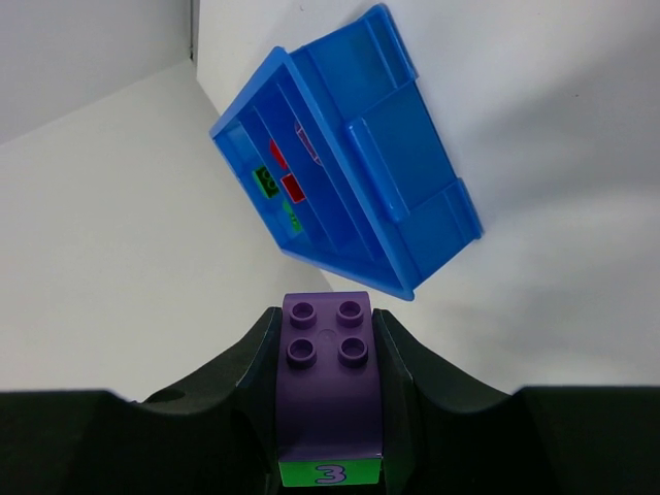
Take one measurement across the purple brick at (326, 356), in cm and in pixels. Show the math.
Physical size ≈ 5.2 cm
Edge pixels: (324, 293), (330, 458)
Apparent size = √((330 − 324)² + (458 − 293)²) = 165 px
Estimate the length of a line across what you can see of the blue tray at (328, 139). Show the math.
Physical size ≈ 18.6 cm
Edge pixels: (290, 53), (401, 297)
Apparent size = √((401 − 290)² + (297 − 53)²) = 268 px
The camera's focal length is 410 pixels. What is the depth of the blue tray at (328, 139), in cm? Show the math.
Distance = focal length × physical size ÷ apparent size = 410 × 18.6 ÷ 268 = 28.5 cm
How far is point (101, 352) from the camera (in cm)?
79.0
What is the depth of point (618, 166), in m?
0.204
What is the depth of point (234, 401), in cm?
6.7
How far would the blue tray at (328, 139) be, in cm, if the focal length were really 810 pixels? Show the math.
Distance = focal length × physical size ÷ apparent size = 810 × 18.6 ÷ 268 = 56.2 cm
